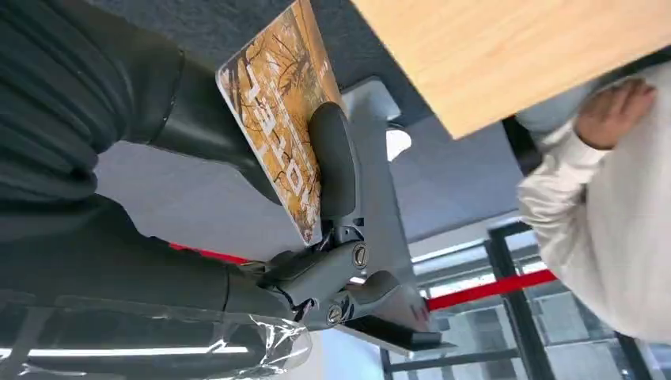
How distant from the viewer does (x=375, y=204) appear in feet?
4.215

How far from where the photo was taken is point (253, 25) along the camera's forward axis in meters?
1.203

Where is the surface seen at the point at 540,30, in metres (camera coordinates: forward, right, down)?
(0.371, 0.224, -0.177)

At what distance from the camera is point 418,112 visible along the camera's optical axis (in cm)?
168.9

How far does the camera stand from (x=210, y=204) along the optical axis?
230.3cm

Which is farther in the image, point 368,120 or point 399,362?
point 399,362

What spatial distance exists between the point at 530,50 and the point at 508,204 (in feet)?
9.365

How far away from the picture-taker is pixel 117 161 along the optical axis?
1751 millimetres

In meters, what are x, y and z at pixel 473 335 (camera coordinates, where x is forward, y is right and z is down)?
(3.033, 1.225, 1.274)

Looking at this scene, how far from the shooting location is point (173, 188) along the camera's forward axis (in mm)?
2055

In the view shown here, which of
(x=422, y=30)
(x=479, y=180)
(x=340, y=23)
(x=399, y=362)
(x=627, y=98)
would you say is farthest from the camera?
(x=399, y=362)

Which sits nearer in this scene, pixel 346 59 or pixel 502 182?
pixel 346 59

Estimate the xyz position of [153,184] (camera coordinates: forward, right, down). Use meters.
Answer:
(1.991, -1.070, -0.049)

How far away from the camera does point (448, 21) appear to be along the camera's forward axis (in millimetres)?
346

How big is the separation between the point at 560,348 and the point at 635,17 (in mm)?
3051

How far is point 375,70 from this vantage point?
1.404 m

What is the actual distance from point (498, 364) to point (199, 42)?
3.165 m

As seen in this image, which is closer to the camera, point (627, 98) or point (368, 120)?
point (627, 98)

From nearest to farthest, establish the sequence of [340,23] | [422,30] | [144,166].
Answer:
[422,30] → [340,23] → [144,166]

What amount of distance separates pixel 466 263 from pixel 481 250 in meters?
0.214

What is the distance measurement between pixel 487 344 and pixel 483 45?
10.434 feet

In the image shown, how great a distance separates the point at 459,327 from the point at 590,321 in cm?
100.6

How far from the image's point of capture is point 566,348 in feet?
8.668
